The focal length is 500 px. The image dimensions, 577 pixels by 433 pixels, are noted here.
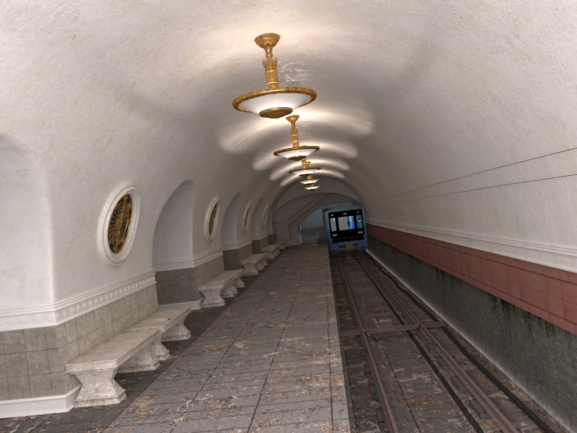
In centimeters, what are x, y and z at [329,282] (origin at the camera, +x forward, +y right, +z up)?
(1335, 109, -177)

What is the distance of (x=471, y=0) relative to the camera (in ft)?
13.1

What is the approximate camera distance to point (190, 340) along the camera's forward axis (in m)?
8.46

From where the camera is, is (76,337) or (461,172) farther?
(461,172)

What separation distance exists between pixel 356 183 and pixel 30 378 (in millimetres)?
19624

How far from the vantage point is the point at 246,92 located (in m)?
8.00

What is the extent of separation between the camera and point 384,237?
21529mm

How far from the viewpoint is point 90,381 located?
5.75 metres

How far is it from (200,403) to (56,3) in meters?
4.01

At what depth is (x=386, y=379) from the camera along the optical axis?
329 inches

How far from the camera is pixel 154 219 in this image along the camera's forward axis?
29.1ft

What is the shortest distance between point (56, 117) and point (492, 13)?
398 centimetres

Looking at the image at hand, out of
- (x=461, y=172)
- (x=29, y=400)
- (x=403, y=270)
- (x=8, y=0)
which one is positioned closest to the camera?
(x=8, y=0)

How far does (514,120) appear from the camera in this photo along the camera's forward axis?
519 centimetres

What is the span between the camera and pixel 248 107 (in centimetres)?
582

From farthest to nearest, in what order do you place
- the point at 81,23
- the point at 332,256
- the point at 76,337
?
the point at 332,256 → the point at 76,337 → the point at 81,23

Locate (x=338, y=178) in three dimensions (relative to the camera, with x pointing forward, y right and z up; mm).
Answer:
(27236, 2749, 2073)

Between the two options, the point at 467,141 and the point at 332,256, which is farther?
the point at 332,256

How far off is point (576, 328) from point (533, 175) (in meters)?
1.67

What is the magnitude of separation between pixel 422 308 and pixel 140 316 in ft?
26.2

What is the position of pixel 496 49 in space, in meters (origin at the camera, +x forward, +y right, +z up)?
(4.42, 1.84, 1.48)

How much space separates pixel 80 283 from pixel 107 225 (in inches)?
34.5

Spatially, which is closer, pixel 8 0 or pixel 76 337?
pixel 8 0
